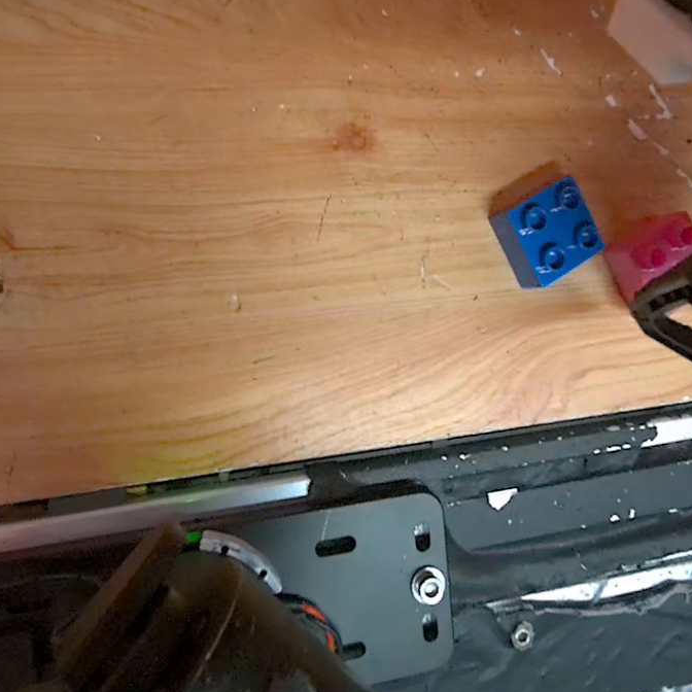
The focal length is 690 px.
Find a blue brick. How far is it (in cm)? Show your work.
Pixel: (546, 232)
Endpoints: (507, 256), (590, 214)
Apparent span = √((590 - 507)² + (256 - 214)²) = 93 px
Physical span ≈ 3.6 cm
Distance = focal length × physical span / apparent span = 690 × 3.6 / 93 = 26.7 cm
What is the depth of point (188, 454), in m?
0.261
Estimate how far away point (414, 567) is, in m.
0.277
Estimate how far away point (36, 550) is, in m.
0.252
